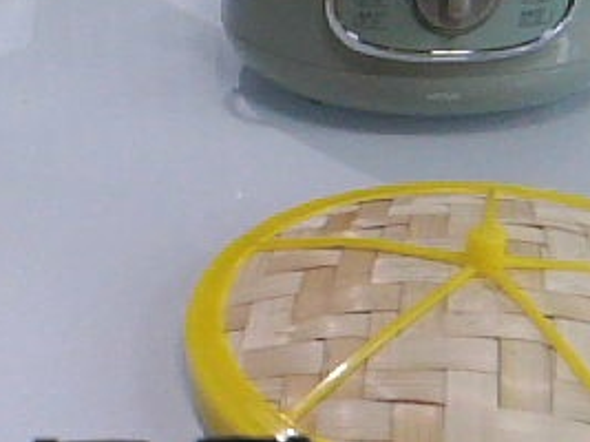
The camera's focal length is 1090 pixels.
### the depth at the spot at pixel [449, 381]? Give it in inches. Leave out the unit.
14.3

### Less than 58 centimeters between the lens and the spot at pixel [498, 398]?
yes

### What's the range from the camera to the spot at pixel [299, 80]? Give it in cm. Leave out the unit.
60.4

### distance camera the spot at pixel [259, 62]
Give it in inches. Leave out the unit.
24.4

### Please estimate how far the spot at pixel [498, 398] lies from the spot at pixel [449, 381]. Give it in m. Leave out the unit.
0.016

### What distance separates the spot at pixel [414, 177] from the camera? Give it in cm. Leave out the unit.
56.1

